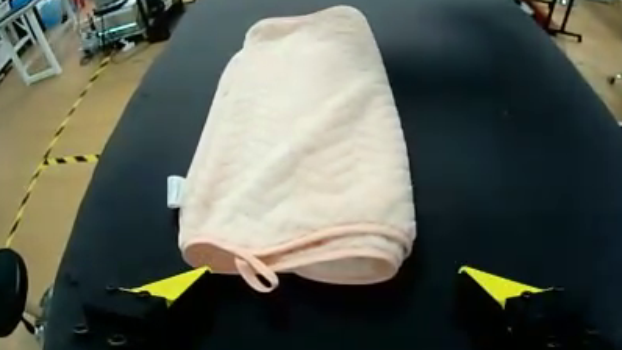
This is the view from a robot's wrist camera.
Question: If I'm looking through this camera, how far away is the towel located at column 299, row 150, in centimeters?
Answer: 27.2

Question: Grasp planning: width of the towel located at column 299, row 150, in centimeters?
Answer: 19.0

